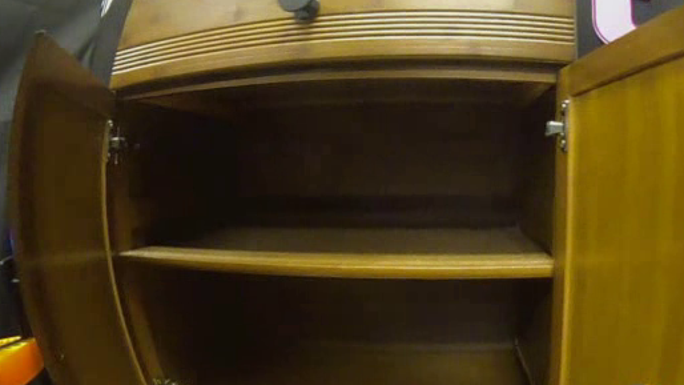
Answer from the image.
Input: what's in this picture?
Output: a brown wooden cabinet with both doors open, showing a shelf and a dark, empty-looking inside.
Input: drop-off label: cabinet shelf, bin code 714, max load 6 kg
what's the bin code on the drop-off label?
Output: the bin code is 714.
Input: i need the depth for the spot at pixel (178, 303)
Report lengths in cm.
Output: 66.7 cm
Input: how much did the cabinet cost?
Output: i can't tell the price of the cabinet from a photo.
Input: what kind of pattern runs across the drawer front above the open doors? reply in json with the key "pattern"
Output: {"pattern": "horizontal grooves"}
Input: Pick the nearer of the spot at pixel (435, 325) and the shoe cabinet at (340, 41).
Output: The shoe cabinet at (340, 41)
